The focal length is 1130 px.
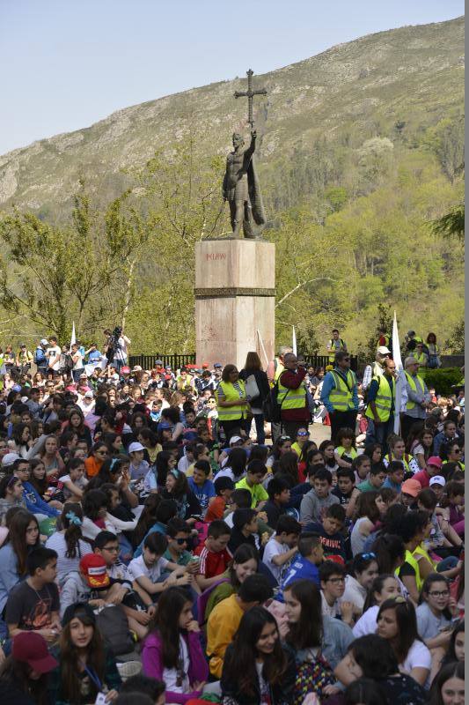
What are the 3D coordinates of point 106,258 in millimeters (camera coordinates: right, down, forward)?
(-4295, -3133, 37656)

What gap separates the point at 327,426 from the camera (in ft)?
66.5

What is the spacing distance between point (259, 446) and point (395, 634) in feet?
18.8

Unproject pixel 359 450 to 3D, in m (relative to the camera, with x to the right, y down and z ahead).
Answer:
(1.74, 1.36, 15.65)

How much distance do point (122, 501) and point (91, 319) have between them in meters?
30.9

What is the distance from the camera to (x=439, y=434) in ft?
43.4

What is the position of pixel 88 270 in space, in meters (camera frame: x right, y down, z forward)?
(-4.83, -2.69, 37.25)

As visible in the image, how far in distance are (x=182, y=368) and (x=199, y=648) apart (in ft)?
57.1

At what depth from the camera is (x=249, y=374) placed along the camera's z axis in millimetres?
14703

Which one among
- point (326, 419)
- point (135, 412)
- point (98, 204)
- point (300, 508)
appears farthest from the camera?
point (98, 204)

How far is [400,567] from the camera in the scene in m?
7.56

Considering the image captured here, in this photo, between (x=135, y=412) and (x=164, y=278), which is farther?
(x=164, y=278)

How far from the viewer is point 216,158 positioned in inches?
1617

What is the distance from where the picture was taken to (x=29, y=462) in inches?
410

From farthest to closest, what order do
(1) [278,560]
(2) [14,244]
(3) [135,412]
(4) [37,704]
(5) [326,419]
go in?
(2) [14,244] > (5) [326,419] > (3) [135,412] > (1) [278,560] > (4) [37,704]

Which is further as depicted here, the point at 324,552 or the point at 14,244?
the point at 14,244

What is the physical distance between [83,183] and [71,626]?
3227 cm

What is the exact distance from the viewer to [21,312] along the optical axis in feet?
142

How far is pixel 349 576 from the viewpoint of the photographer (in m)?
7.28

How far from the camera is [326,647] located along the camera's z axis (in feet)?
20.1

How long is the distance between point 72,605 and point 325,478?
13.1 ft

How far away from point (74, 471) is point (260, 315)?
1193 centimetres

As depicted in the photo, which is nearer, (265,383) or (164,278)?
(265,383)
